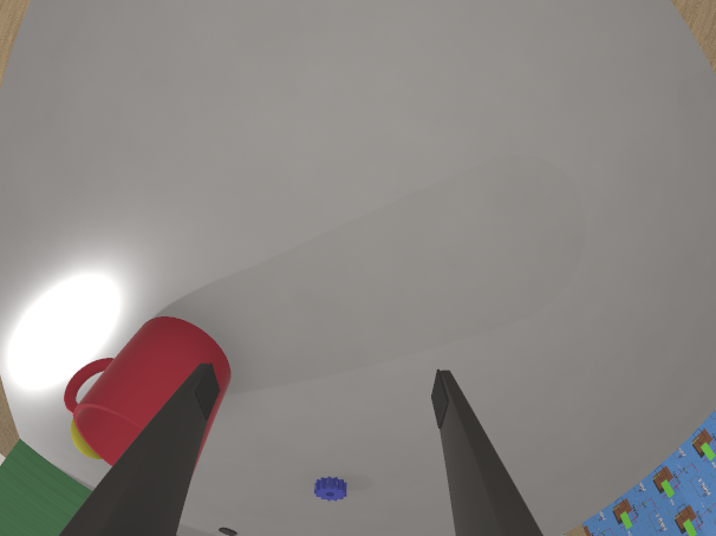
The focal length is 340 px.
Which has the larger depth value, the mug at 142,384 or the key at 226,531?
The key
What's the camera's distance to the gear at 331,489? Use m.
0.285 m
Depth reading at the spot at 193,180? Use m.
0.177 m
What's the z-distance of the spot at 62,333 from the camera? Use m.
0.227 m
How far from the camera would you say the spot at 54,495 is? Use m.
0.333 m
distance the spot at 193,180 and the mug at 142,384
Use m.
0.122 m
From the camera, how far is the spot at 433,200? Use m.
0.184 m
Checking: how far is the spot at 373,354 from my camera right now? Use m.
0.228 m
